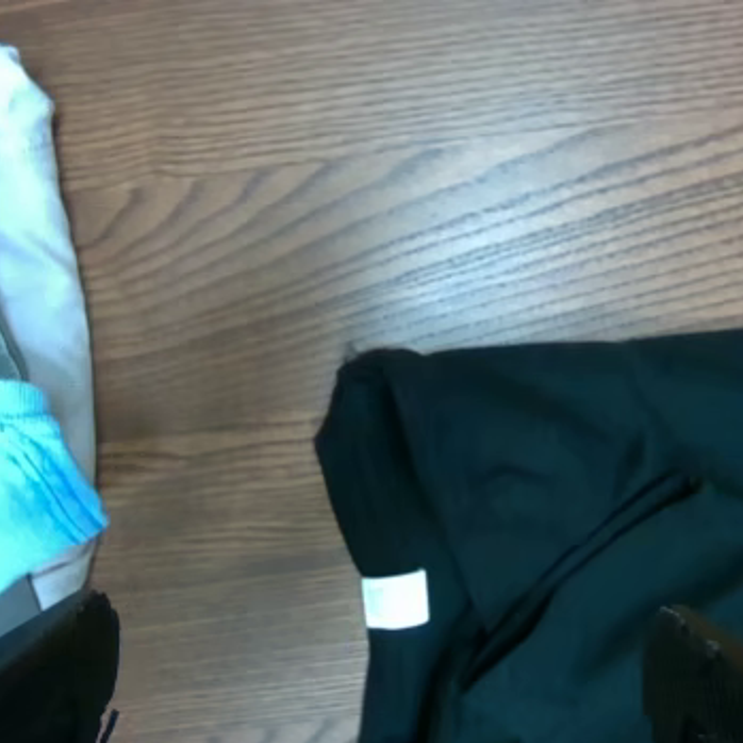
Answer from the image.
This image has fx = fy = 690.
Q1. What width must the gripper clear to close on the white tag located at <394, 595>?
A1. Around 3cm, I'd say.

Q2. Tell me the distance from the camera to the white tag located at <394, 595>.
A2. The white tag located at <394, 595> sits about 34cm away.

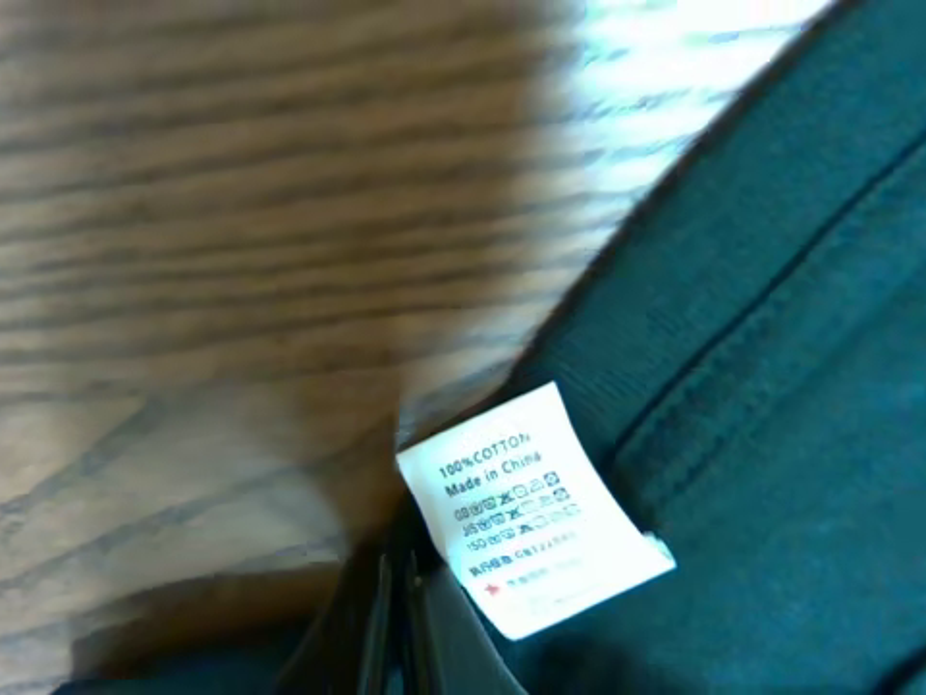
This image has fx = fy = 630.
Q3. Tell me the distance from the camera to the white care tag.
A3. The white care tag sits about 9cm away.

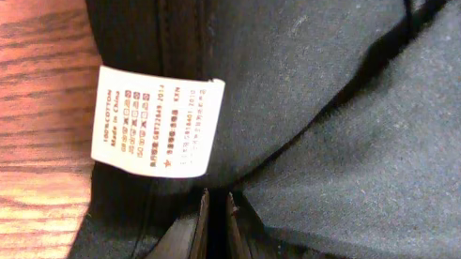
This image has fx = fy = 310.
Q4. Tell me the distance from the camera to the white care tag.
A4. The white care tag sits about 8cm away.

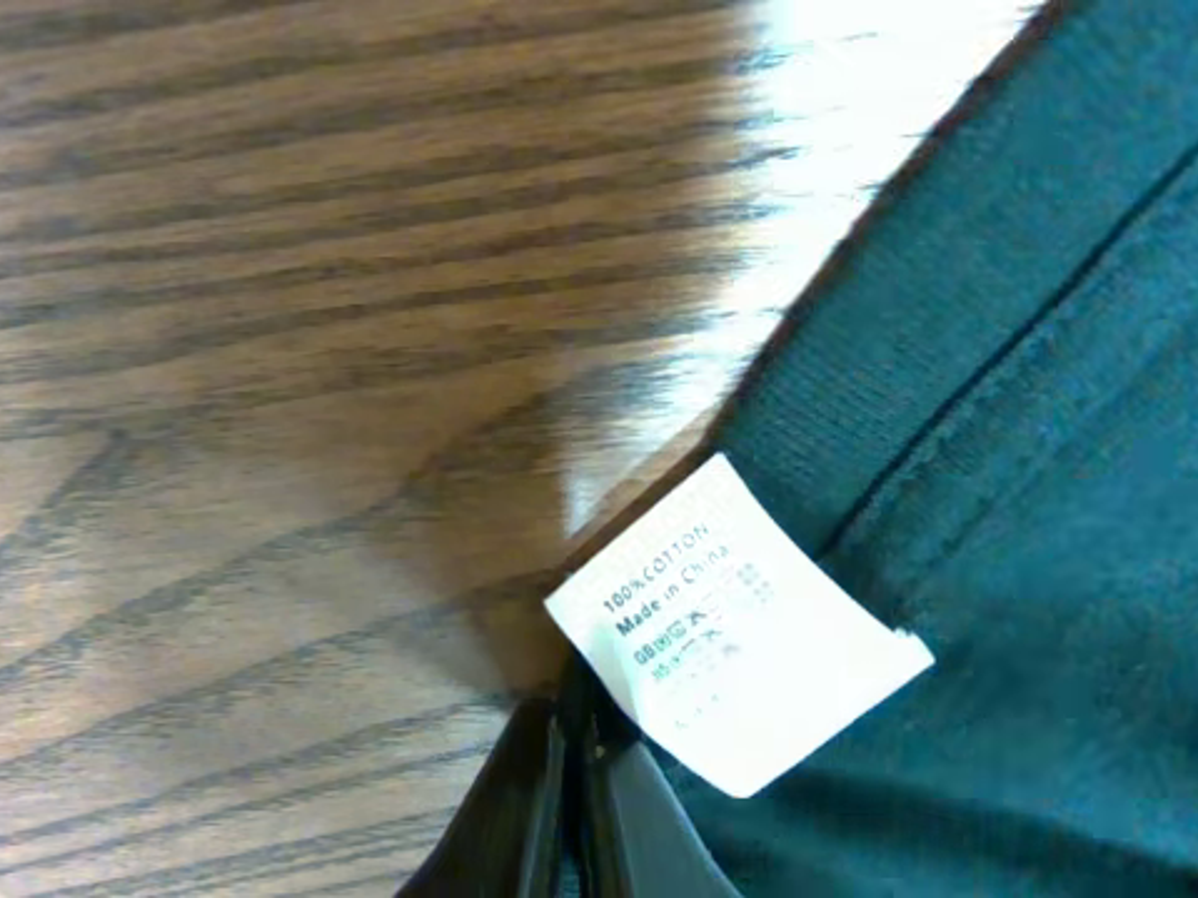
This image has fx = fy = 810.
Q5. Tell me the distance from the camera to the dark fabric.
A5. The dark fabric sits about 8cm away.

